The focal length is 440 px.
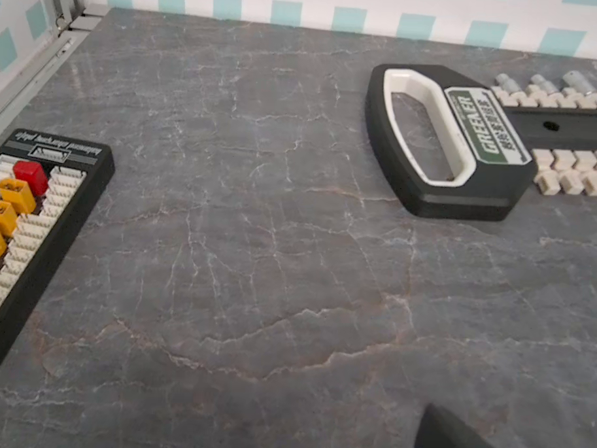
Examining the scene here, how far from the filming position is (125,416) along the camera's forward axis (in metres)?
0.175

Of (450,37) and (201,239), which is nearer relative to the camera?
(201,239)

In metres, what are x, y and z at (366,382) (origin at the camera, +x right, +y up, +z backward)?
(0.026, -0.062, -0.204)

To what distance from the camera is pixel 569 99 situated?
333 mm

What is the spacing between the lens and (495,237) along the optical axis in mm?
266

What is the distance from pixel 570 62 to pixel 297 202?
0.267m

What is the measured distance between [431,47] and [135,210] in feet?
0.921

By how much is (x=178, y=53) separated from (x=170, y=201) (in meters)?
0.159

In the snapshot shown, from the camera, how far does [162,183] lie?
0.838 ft

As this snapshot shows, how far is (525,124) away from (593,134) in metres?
0.037

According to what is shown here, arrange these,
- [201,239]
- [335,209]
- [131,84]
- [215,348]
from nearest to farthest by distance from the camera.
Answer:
[215,348], [201,239], [335,209], [131,84]

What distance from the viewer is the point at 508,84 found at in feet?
1.133

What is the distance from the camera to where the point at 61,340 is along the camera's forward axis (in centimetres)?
18.8

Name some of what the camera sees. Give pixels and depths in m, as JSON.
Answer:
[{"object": "socket rail", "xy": [517, 154], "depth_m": 0.289}]

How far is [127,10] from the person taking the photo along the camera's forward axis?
15.18 inches

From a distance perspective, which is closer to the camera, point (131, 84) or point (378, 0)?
point (131, 84)

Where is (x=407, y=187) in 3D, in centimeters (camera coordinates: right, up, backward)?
(5.7, 2.0, -26.6)

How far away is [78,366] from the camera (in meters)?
0.182
